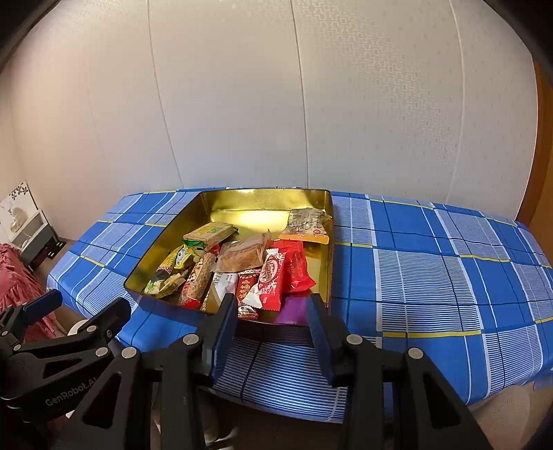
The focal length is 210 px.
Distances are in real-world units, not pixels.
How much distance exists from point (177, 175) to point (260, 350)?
583mm

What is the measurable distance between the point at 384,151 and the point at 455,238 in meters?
0.25

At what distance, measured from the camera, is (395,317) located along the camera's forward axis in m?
0.22

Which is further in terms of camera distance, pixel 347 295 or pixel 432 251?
pixel 432 251

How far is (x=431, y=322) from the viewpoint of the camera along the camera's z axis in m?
0.20

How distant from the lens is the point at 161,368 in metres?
0.06

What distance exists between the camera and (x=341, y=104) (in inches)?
14.87

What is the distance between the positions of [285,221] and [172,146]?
426mm

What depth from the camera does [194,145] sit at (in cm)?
52.8

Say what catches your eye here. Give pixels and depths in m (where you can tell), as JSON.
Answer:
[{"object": "blue checked tablecloth", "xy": [432, 277], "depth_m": 0.253}, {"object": "shallow gold-lined rectangular metal tin", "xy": [330, 242]}, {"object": "overlapping wrapped snacks", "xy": [242, 267], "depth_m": 0.290}]

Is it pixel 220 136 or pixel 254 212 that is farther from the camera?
pixel 220 136

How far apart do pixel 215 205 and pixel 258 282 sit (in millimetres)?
263

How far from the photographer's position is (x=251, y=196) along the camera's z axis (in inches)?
16.89

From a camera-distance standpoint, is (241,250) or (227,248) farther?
(227,248)

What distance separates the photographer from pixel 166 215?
490mm

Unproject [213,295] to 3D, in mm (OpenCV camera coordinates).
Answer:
(-74, 69, 257)

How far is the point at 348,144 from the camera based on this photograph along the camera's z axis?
1.416 feet

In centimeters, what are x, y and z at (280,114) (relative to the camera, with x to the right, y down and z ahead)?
(1.9, -29.1, 42.9)
